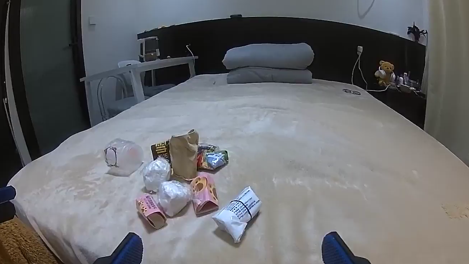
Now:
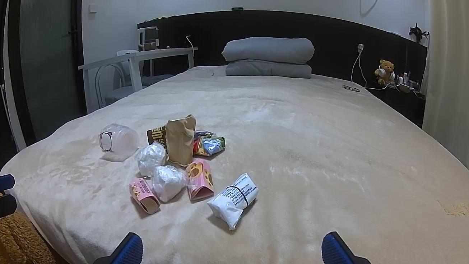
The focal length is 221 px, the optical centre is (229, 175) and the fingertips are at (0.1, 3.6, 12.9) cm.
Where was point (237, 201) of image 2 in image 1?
[241, 215]
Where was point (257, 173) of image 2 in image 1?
[260, 186]
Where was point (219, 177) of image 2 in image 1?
[223, 191]
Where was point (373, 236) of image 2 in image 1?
[376, 244]
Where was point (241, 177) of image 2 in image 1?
[244, 191]
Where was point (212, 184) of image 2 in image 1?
[217, 198]
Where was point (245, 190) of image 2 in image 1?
[249, 204]
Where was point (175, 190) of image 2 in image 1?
[181, 205]
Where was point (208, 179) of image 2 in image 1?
[212, 193]
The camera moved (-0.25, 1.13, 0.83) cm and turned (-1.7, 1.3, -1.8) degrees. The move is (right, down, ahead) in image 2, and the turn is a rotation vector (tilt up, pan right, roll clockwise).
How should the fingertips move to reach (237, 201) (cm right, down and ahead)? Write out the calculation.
In image 1: (241, 215)
Lens distortion: small
Corrected for the turn = (241, 215) rotated by (1.7, -1.3, 1.8) degrees = (235, 209)
Parallax in y = 209 − 201 = 8 px, too small to triangulate
Estimated depth ≈ 28.8 cm
Right of the camera = (x − centre x) × depth ÷ focal length = (237 − 229) × 28.8 ÷ 221 = 1.0 cm
Down from the camera = (y − centre y) × depth ÷ focal length = (201 − 175) × 28.8 ÷ 221 = 3.4 cm
From the fingertips = (right, down, depth) − fingertips = (1.0, 3.4, 28.8) − (0.1, 3.6, 12.9) = (0.9, -0.2, 15.9) cm
Between the fingers? no
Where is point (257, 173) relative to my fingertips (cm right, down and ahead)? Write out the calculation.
In image 1: (260, 186)
Lens distortion: small
Corrected for the turn = (260, 186) rotated by (1.7, -1.3, 1.8) degrees = (255, 180)
Parallax in y = 180 − 173 = 7 px, too small to triangulate
Estimated depth ≈ 38.0 cm
Right of the camera = (x − centre x) × depth ÷ focal length = (257 − 229) × 38.0 ÷ 221 = 4.8 cm
Down from the camera = (y − centre y) × depth ÷ focal length = (173 − 175) × 38.0 ÷ 221 = -0.3 cm
From the fingertips = (right, down, depth) − fingertips = (4.8, -0.3, 38.0) − (0.1, 3.6, 12.9) = (4.7, -3.9, 25.1) cm
Between the fingers? no
